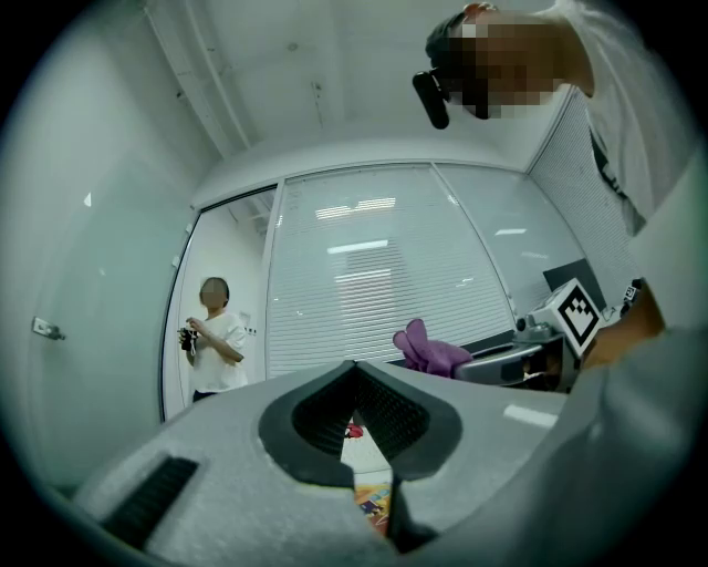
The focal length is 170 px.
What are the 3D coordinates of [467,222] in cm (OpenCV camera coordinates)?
(73.2, -37.8, 92.2)

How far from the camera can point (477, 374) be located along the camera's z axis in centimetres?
13.7

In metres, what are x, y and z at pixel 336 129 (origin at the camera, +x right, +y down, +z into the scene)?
(-0.195, -1.776, 1.550)

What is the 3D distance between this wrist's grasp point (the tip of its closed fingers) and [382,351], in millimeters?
630

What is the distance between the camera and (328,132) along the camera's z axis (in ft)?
5.004

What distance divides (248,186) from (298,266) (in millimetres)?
1028

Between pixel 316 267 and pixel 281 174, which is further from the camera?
pixel 281 174

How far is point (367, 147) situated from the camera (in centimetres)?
131.5

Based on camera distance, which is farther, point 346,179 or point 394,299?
point 346,179

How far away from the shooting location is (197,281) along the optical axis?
106.5 cm

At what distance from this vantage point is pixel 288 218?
102.8cm

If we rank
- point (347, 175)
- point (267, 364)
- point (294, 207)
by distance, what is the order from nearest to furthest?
point (267, 364), point (294, 207), point (347, 175)

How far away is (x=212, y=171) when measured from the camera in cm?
149.1

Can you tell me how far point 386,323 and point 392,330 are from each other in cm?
3.8

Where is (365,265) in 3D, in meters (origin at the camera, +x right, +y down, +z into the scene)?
(0.062, -0.080, 0.853)

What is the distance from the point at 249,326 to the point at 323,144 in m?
2.451

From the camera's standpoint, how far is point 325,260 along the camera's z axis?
879mm

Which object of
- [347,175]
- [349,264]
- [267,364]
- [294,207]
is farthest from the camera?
[347,175]

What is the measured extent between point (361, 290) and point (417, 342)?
62.8cm

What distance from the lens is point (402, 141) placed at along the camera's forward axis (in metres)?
1.360

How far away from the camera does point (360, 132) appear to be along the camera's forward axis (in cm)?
147.4

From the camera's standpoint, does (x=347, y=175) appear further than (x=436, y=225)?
Yes

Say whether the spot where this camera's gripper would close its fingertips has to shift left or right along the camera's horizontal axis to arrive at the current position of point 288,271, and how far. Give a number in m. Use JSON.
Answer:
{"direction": "left", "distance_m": 0.359}

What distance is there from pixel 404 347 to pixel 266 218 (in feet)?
9.882

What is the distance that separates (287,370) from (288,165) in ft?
5.240

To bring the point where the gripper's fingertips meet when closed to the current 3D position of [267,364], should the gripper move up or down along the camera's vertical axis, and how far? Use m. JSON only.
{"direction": "down", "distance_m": 0.332}

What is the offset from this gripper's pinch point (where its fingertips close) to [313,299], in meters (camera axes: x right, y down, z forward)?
(-0.202, 0.038, 0.685)
